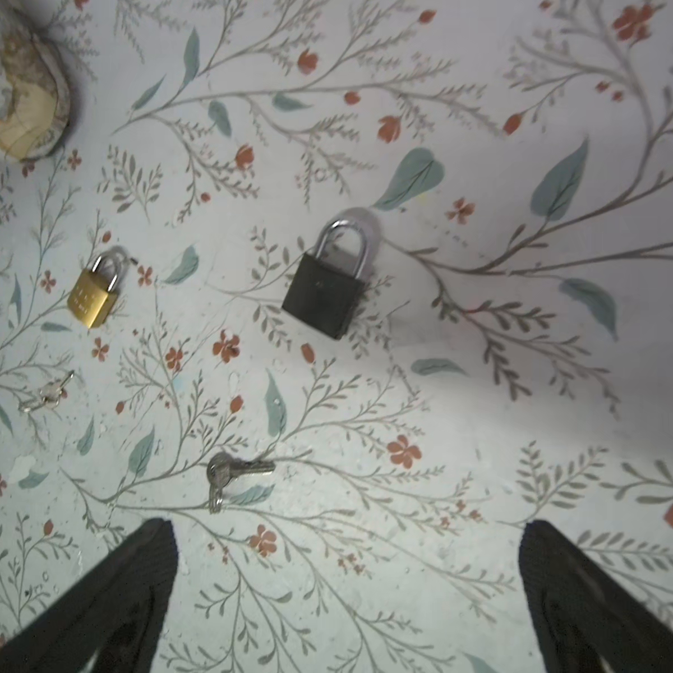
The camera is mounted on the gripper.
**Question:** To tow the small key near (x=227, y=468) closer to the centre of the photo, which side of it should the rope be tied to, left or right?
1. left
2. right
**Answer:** 2.

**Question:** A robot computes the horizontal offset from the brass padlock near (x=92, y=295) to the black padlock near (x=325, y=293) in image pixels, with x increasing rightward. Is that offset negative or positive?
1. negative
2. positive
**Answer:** 2.

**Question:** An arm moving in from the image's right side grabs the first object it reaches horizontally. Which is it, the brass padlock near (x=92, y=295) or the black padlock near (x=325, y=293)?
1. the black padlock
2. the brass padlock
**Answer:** 1.

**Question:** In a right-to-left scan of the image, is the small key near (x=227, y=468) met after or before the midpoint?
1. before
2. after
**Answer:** 2.

